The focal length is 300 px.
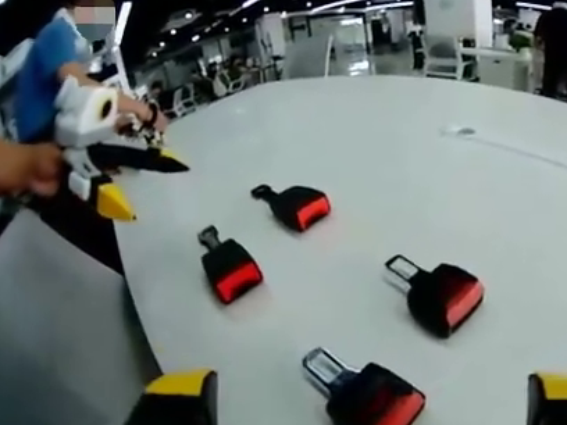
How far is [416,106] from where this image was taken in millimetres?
675

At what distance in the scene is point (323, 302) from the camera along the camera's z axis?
0.812 feet

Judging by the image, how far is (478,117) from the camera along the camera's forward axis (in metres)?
0.54

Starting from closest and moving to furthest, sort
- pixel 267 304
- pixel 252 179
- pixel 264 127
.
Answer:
pixel 267 304
pixel 252 179
pixel 264 127

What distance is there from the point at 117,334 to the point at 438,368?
1.099 ft

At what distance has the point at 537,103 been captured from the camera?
0.59 m

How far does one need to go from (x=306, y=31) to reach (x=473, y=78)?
448.4 centimetres

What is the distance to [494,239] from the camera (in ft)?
0.79

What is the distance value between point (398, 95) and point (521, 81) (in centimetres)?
257.8

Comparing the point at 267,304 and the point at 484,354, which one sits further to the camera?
the point at 267,304

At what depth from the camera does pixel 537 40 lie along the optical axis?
61.53 inches

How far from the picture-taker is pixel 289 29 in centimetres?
577.2

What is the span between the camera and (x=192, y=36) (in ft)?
19.05

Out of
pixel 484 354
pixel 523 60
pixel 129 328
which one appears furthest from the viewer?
pixel 523 60

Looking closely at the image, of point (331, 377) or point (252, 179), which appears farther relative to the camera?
point (252, 179)

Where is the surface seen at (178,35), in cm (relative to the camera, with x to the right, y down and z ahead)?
(-273.1, -414.3, 569.4)

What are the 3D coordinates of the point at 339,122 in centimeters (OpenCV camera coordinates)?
(12.4, -21.3, 66.2)

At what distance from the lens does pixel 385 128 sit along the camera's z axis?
0.57 m

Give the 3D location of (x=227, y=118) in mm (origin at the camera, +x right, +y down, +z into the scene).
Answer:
(-231, -362, 1090)

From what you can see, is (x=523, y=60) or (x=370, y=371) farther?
(x=523, y=60)

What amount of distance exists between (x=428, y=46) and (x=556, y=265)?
11.159ft

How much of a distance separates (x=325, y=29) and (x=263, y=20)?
141.5 centimetres

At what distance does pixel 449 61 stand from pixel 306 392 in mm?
3370
